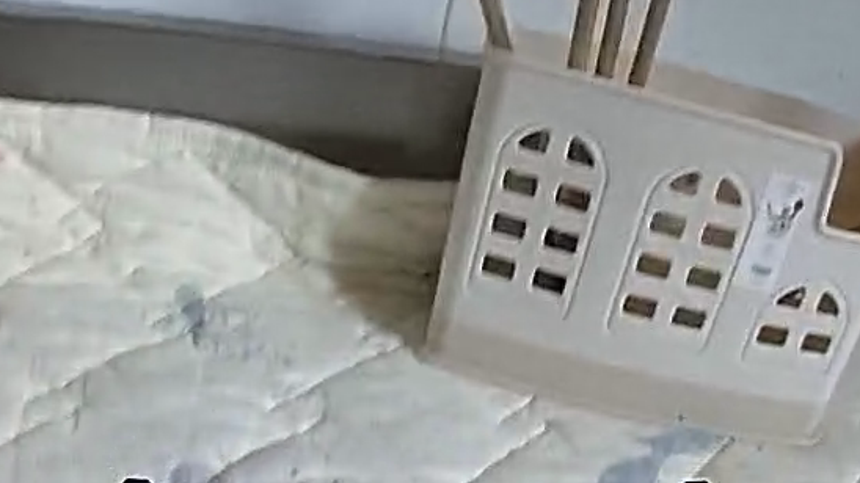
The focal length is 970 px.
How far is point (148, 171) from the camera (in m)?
0.441
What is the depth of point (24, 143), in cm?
42.5
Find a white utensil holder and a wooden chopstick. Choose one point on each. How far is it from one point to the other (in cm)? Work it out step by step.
White utensil holder: at (645, 253), depth ≈ 38.9 cm
Wooden chopstick: at (645, 47), depth ≈ 34.9 cm
Offset across the image ≈ 7.7 cm
Depth offset = 38.9 - 34.9 = 4.0 cm
Straight-line distance = √(offset across the image² + depth offset²) = √(7.7² + 4.0²) = 8.7 cm
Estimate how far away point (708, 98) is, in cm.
41.8
